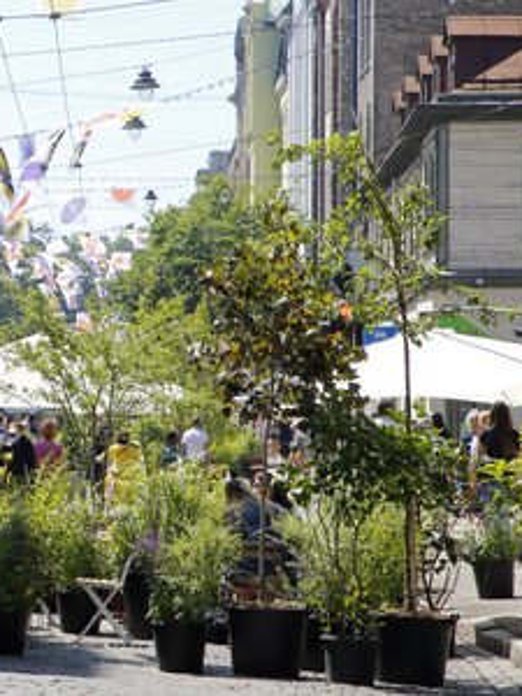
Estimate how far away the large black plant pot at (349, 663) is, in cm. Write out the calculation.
Opposite edges: (324, 660), (376, 660)
True size ≈ 30.6 cm
Size in pixels = 376 − 324 = 52 px
Focal length ≈ 2590 px
Depth = focal length × true size / size in pixels = 2590 × 30.6 / 52 = 1524.1 cm
